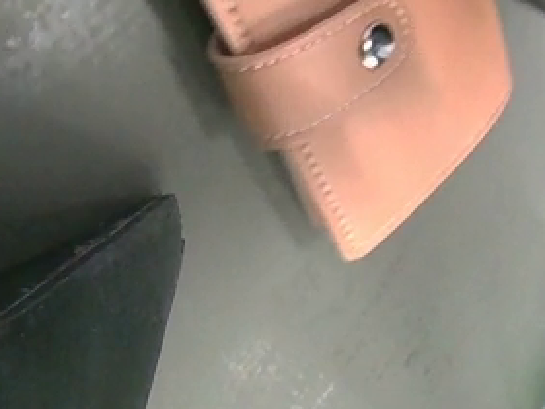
[request] The spot at pixel (88, 355) is it farther from camera than the spot at pixel (431, 150)?
[reply] nope
[request] Estimate the extra distance from the camera to the spot at pixel (466, 359) compared with the spot at pixel (438, 94). Use mm. A rough figure will do.
[reply] approx. 88mm
[request] What depth does the camera see the spot at pixel (298, 332) at in mm? A rough figure will do.
[reply] approx. 194mm
[request] camera to the spot at pixel (22, 90) distance pls
Use mm. A rough figure will do.
[reply] approx. 128mm
